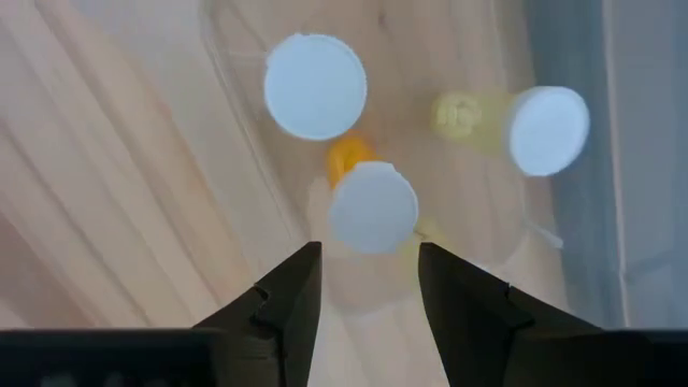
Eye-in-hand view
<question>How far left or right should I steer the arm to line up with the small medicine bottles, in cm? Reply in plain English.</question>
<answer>0.1cm left.</answer>
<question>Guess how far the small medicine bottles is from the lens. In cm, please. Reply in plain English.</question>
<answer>It's 10.3cm away.</answer>
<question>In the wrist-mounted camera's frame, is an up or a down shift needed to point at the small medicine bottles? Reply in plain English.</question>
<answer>Go up to aim at the small medicine bottles.</answer>
